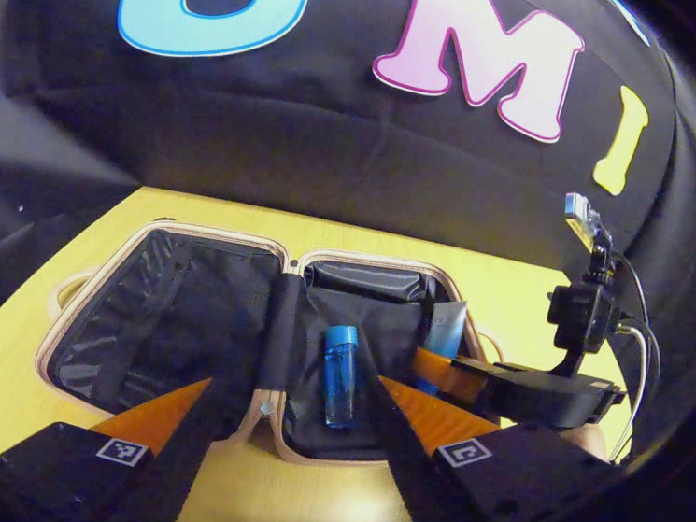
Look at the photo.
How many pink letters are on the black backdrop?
There is one pink letter on the backdrop.

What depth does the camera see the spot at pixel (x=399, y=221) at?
about 23.7 inches

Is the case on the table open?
Yes, the case is lying open on the table.

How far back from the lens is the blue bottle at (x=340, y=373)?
about 12.0 inches

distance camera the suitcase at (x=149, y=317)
about 11.0 inches

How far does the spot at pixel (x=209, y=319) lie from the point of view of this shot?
about 12.1 inches

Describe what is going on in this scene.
A small case with a dark lining sits on a light wooden table, with toiletries in its right half. Gripper jaws with orange tips reach in from the bottom, and another gripper with a camera mounted on it is at the right. Behind the table is a black backdrop decorated with big colorful letters.

